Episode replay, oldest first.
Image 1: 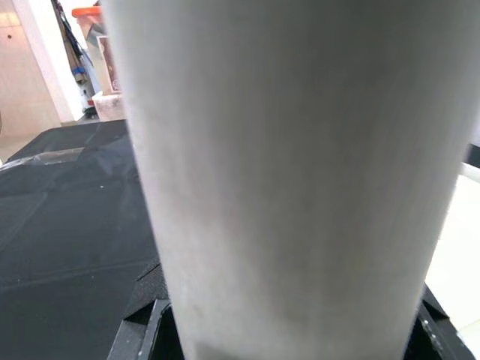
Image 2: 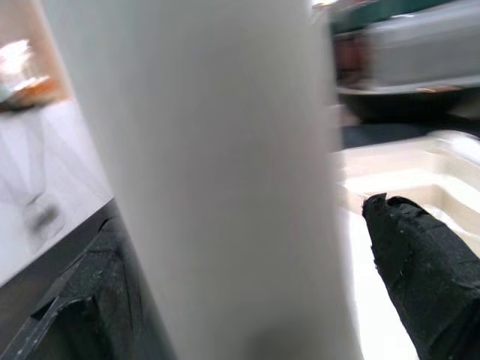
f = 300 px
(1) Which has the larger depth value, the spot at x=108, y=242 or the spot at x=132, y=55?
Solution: The spot at x=108, y=242 is further away.
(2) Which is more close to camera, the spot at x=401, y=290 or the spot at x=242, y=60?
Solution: The spot at x=242, y=60 is closer.
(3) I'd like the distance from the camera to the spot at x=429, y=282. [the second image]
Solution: It's about 64 millimeters away.
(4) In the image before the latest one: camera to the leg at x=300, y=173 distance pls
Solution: That's 42 millimeters.
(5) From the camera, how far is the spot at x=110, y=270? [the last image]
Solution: Looks like 64 millimeters.
